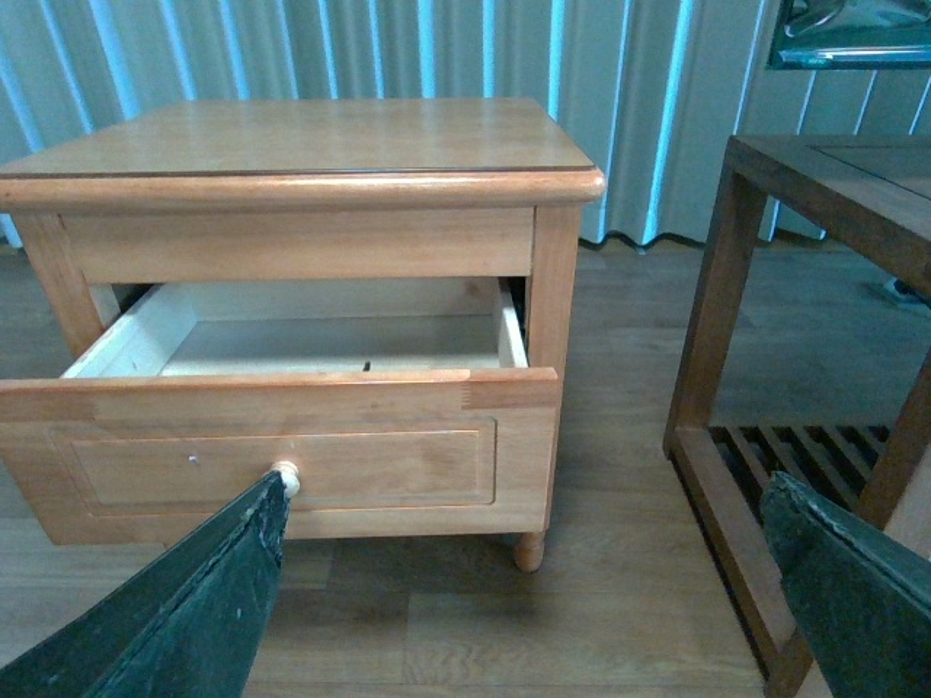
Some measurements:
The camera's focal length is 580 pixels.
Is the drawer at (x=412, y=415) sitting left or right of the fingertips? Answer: left
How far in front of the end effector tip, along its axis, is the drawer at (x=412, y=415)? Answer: 0.233 m
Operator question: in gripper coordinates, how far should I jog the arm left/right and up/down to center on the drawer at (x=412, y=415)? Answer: 0.044 m left; 0.154 m down
